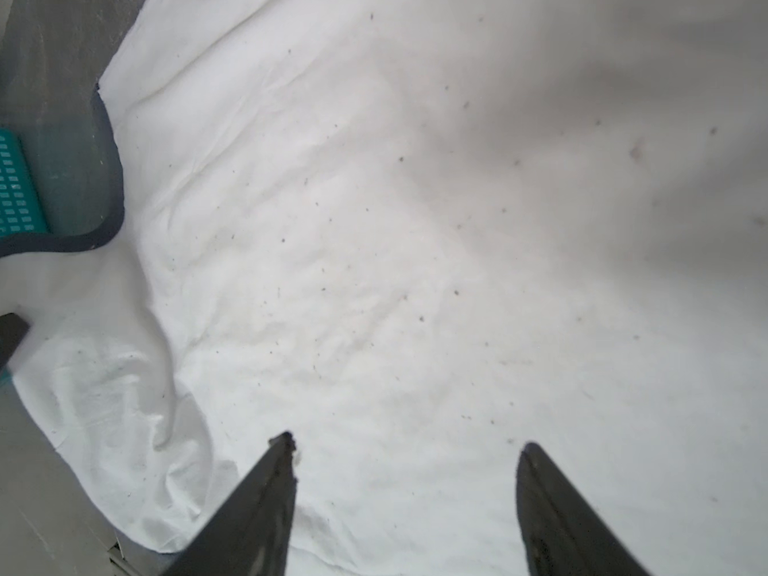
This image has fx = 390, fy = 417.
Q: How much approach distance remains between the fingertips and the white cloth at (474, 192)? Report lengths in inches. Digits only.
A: 3.3
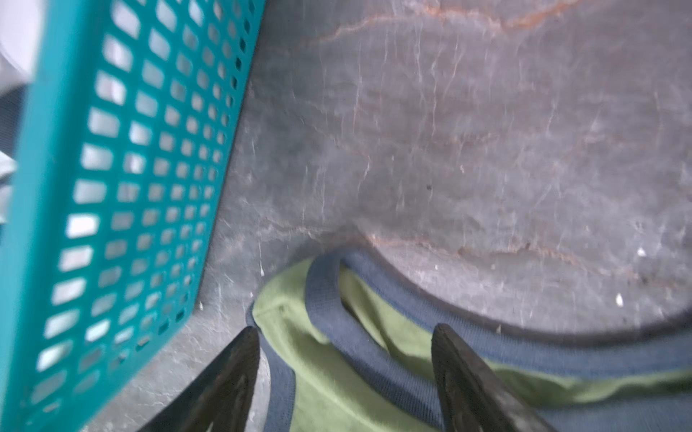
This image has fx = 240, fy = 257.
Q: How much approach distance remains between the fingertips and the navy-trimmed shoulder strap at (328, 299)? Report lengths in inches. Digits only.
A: 1.4
